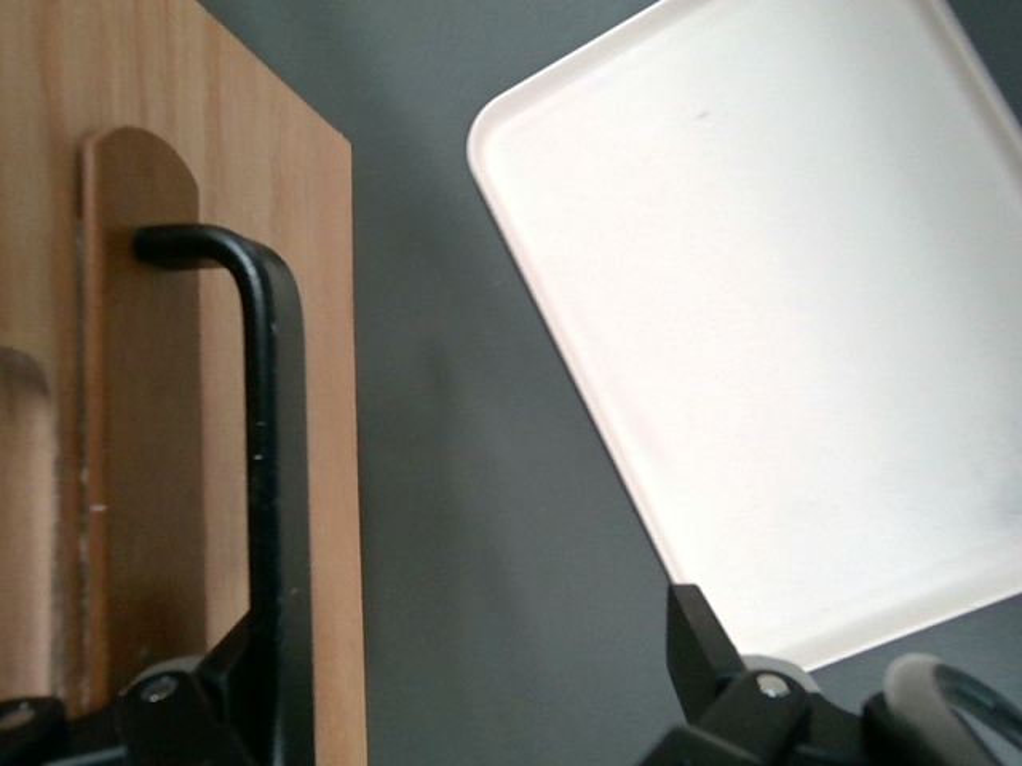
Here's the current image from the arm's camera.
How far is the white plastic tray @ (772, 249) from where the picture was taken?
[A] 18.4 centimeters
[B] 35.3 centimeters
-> [B]
